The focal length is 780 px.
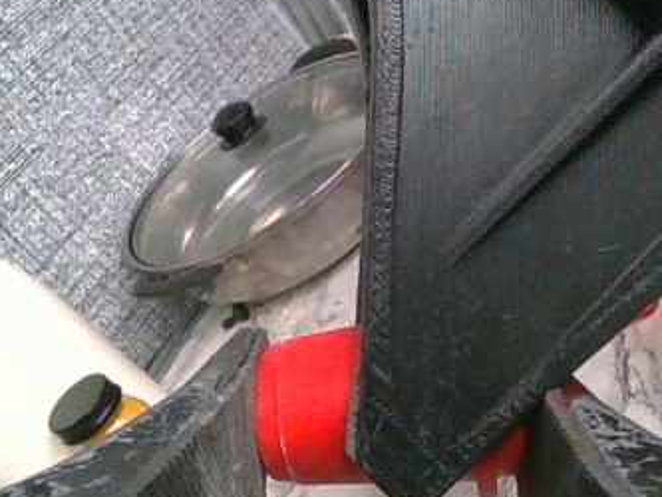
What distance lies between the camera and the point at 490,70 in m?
0.109

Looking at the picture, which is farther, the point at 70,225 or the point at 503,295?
the point at 70,225

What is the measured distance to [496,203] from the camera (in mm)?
108

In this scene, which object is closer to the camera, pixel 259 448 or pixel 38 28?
pixel 259 448

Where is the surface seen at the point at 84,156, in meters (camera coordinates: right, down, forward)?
(-0.216, -0.081, 0.712)

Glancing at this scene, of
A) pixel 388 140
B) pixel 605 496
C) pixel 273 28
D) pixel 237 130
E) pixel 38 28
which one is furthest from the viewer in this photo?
pixel 273 28

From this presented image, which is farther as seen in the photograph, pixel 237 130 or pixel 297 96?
pixel 297 96

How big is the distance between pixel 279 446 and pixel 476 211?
50 millimetres

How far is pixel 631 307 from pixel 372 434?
4.1 centimetres

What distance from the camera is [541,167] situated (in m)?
0.107

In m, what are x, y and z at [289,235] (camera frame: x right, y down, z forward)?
(-0.029, -0.009, 0.574)

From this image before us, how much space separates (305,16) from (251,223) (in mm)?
305

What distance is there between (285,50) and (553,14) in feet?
2.690

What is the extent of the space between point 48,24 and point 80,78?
50mm

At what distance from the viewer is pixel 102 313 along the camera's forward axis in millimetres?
706

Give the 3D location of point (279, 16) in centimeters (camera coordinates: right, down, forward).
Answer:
(-5.7, -26.4, 90.1)

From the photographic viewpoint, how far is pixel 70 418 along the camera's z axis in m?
0.458

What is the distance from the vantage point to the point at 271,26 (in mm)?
889

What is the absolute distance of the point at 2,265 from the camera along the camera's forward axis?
0.503 meters

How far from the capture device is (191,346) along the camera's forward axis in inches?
25.90

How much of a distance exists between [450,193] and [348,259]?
1.676 ft

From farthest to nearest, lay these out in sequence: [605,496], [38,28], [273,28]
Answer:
[273,28] > [38,28] > [605,496]

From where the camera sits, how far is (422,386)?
0.359 ft
